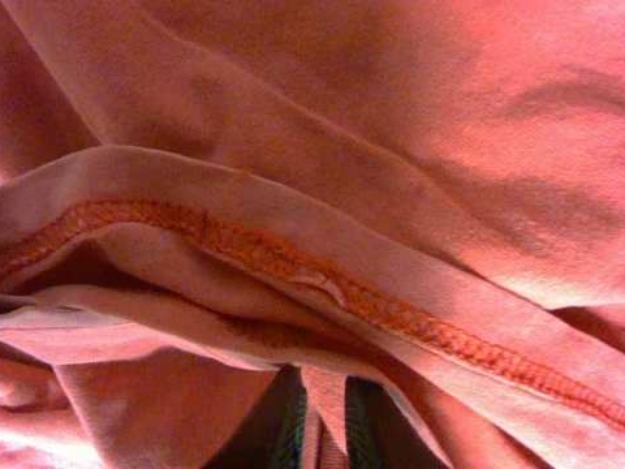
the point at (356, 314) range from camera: 4 inches
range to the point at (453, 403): 4 inches
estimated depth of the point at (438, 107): 4 inches
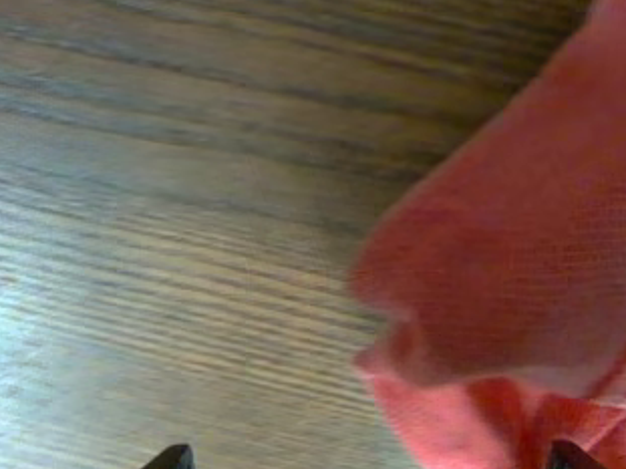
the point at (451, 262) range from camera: 4 inches
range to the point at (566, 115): 4 inches
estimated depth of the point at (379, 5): 4 inches
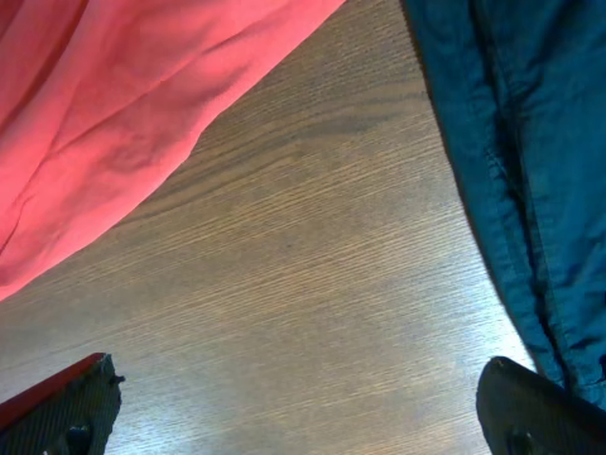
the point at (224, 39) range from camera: 10 inches
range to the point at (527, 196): 9 inches
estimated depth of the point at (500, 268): 10 inches
